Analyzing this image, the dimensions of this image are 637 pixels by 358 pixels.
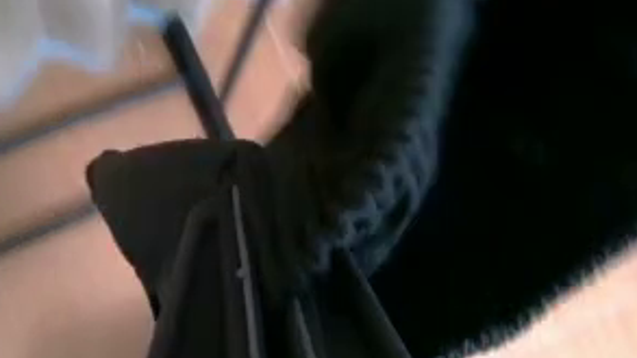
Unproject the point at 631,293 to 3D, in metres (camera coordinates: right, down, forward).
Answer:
(0.593, 0.226, 1.464)

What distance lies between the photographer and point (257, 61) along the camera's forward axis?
4.540 ft

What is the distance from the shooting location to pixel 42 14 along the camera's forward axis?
1.132 meters

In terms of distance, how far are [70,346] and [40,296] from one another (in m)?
0.100

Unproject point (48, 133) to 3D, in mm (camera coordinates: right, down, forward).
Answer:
(-480, -84, 1223)

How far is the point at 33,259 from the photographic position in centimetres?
115.1

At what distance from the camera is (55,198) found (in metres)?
1.193

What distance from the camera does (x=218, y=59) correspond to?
1364 millimetres

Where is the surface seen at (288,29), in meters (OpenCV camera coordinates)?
(-0.065, -0.288, 1.417)

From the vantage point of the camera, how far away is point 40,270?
1149 mm

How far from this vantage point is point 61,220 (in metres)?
1.182

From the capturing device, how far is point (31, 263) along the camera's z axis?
1.148 metres

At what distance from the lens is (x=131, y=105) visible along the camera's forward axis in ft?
4.213

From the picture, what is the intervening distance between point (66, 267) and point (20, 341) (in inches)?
5.73
